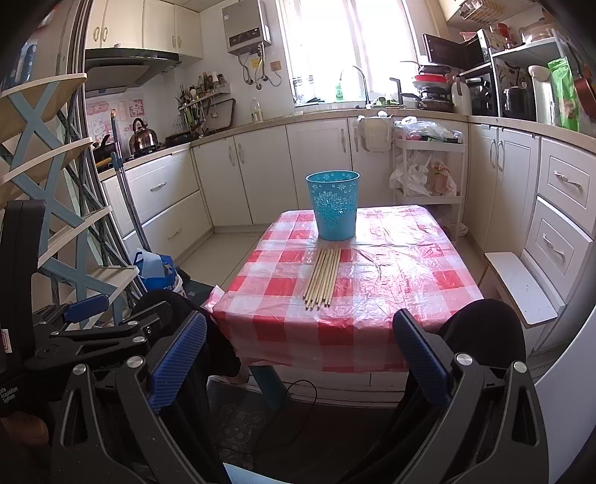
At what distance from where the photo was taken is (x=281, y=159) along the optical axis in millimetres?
1386

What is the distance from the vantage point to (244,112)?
1736 millimetres

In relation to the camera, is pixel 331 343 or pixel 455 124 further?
pixel 455 124

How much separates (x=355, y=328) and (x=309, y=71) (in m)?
2.03

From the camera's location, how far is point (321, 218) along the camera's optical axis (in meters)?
0.57

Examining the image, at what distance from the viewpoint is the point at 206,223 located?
172.6cm

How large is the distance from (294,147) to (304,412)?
1.36 metres

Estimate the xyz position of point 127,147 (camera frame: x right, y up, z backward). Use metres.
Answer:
(-1.420, 0.839, -1.363)

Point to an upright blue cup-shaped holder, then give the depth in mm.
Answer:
(334, 205), 535 mm

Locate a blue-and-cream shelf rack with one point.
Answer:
(52,185)

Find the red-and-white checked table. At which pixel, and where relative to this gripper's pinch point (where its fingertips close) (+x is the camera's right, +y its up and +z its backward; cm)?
(391, 283), offset (17.5, -3.0, -28.1)

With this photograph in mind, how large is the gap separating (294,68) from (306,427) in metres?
2.33

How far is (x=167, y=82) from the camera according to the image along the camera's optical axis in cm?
153.9

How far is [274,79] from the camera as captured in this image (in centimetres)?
154.7

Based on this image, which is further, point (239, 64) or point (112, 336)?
point (239, 64)

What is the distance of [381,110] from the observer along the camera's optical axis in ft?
3.35

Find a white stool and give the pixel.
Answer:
(522, 287)

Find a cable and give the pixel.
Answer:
(316, 394)

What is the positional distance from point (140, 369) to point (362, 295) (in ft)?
1.25

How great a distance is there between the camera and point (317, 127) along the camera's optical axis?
48.21 inches

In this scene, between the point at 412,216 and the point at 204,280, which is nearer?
the point at 412,216

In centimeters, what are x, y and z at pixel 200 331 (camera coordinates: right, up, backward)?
(-5.1, -4.3, -10.5)
